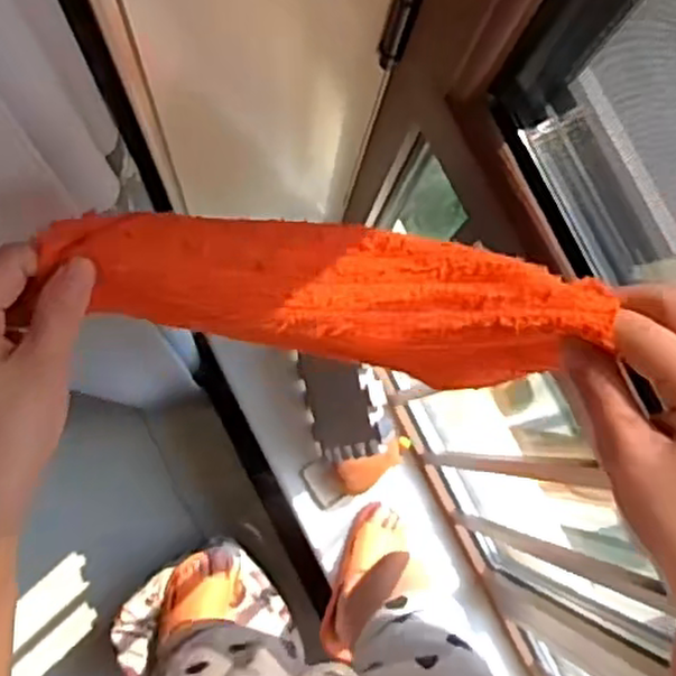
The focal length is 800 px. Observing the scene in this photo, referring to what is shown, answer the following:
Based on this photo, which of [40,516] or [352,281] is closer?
[352,281]

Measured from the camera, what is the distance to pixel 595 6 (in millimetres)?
451

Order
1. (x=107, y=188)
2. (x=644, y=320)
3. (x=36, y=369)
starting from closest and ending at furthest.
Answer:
(x=644, y=320)
(x=36, y=369)
(x=107, y=188)

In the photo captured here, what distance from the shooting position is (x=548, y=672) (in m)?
1.403

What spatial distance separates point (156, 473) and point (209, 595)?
16.90 inches

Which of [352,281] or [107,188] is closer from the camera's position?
[352,281]

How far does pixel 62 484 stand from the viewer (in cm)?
169.0

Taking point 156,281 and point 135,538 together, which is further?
point 135,538

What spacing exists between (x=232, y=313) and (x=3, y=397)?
10.6cm

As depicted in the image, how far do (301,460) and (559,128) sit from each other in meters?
0.966

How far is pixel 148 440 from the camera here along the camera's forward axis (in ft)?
5.774

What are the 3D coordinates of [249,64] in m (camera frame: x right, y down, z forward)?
(-0.123, -0.381, 1.124)

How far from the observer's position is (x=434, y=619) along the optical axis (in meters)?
1.383

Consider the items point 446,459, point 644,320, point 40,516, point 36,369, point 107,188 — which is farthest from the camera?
point 40,516

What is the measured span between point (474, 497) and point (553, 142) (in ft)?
3.299

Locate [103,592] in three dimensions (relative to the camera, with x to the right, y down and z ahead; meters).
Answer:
(-0.501, 0.545, 1.719)

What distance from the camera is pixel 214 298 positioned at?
1.243ft

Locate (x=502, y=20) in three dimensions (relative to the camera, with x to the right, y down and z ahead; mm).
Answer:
(91, -175, 444)

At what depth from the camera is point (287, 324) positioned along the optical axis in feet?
1.244

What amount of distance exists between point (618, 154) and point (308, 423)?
0.944 m

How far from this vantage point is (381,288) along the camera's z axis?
0.381 m

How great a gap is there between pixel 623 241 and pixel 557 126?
0.089 m

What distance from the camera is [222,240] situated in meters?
0.386
